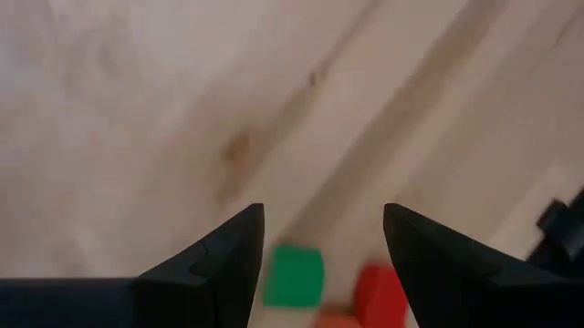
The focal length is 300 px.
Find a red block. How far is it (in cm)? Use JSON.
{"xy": [380, 300], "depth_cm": 17.9}
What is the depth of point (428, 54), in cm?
17.4
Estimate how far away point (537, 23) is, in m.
0.188
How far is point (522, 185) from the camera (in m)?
0.214
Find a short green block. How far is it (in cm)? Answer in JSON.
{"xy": [295, 282], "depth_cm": 16.9}
